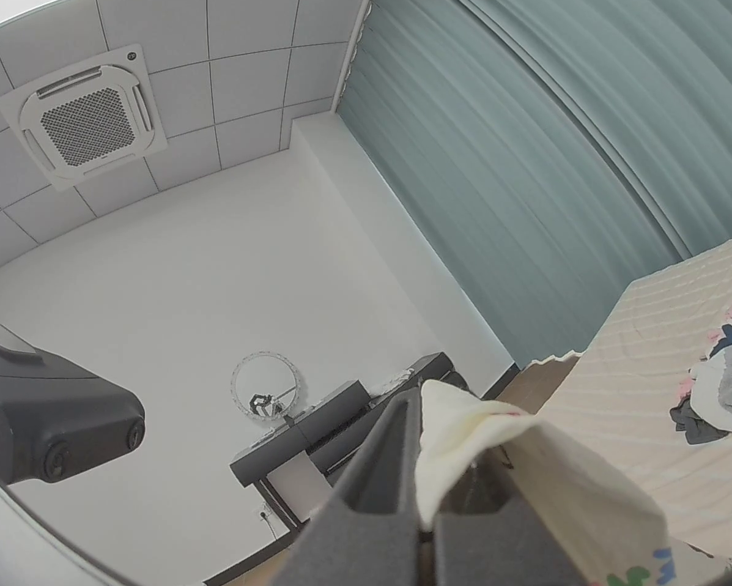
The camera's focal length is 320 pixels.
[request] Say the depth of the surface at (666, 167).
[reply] Its depth is about 90.5 cm.
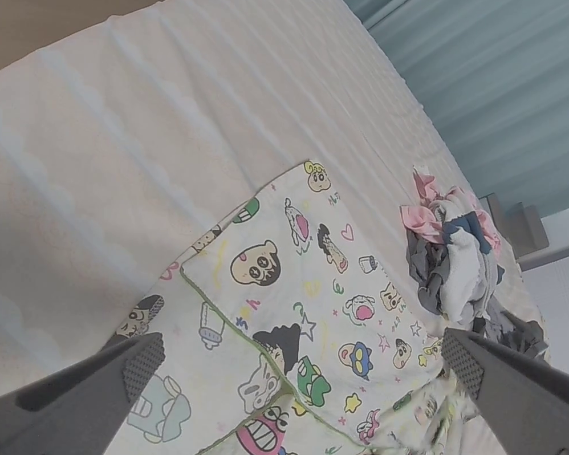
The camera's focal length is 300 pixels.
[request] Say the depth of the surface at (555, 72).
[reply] Its depth is about 91.3 cm.
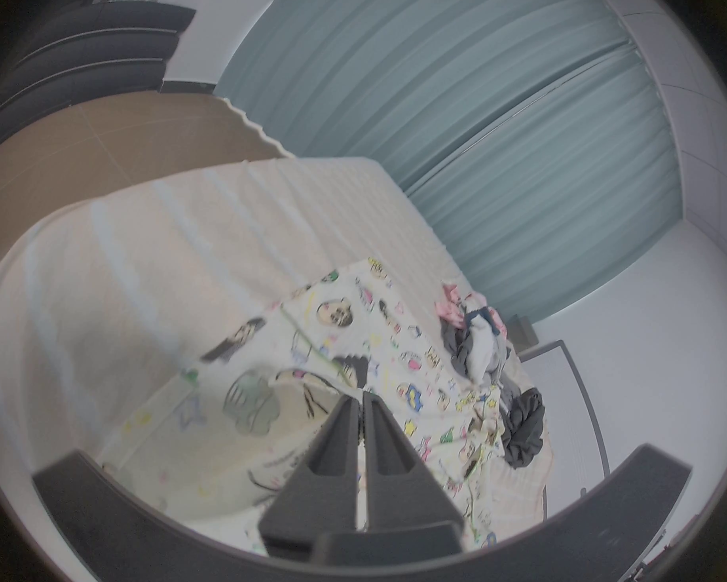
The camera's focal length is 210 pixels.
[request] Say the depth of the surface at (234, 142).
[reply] Its depth is about 90.3 cm.
